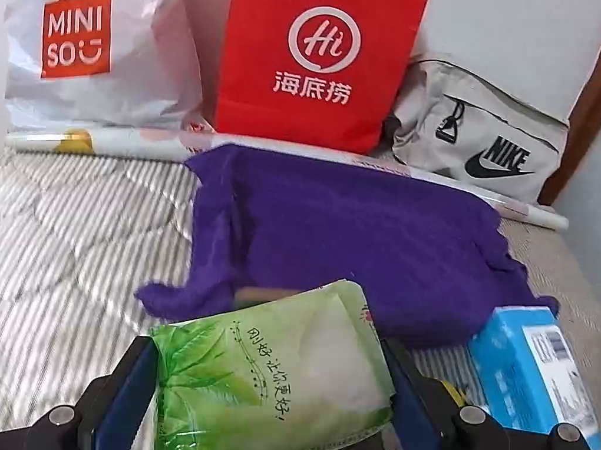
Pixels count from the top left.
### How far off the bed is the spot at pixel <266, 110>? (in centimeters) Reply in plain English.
Its height is 5.0 cm.

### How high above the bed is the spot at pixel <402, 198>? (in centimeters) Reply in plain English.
It's 1.9 cm up.

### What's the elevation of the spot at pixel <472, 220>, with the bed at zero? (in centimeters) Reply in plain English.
It's 2.5 cm up.

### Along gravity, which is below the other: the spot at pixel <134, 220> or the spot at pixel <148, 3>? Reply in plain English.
The spot at pixel <134, 220> is lower.

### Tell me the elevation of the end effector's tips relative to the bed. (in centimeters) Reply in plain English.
The drop is 11.7 cm.

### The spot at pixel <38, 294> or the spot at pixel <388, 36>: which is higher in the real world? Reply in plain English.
It's the spot at pixel <388, 36>.

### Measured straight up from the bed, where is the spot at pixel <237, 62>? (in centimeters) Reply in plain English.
It's 10.7 cm up.

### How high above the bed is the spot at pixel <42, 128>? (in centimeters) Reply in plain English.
It's 3.2 cm up.

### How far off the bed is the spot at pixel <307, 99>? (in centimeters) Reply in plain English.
Its height is 7.6 cm.

